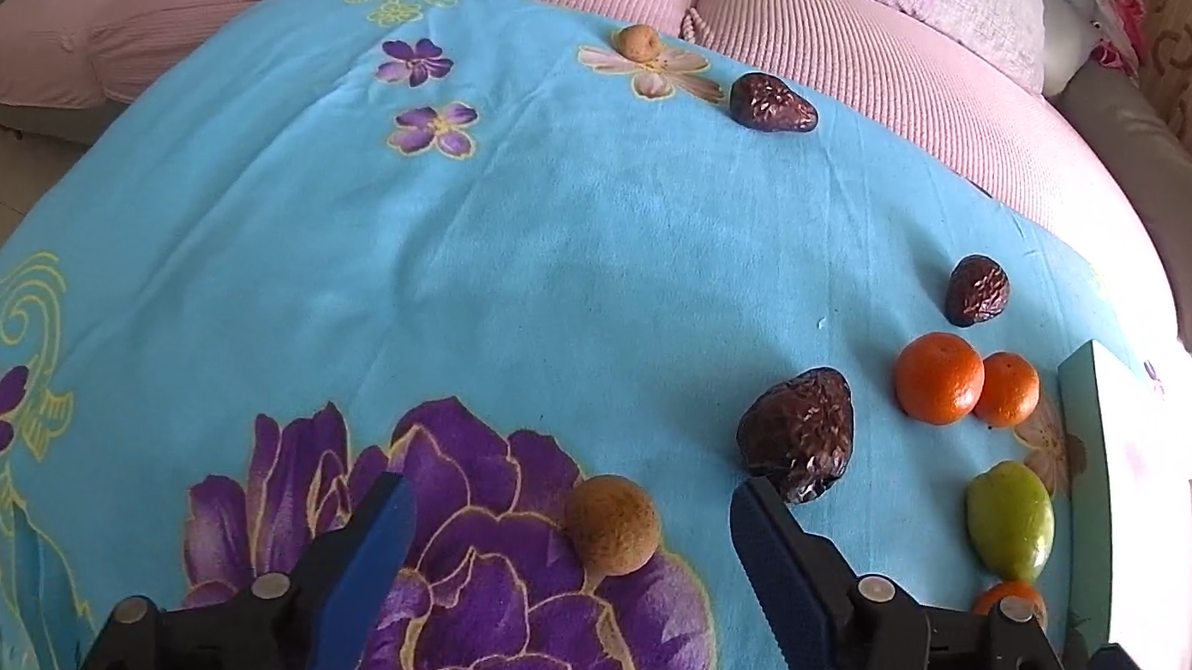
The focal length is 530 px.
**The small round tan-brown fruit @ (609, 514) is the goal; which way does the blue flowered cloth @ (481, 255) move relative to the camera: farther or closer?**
closer

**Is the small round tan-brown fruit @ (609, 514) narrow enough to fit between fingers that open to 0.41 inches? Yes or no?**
No.

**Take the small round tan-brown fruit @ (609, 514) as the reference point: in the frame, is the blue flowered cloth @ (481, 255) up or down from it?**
up

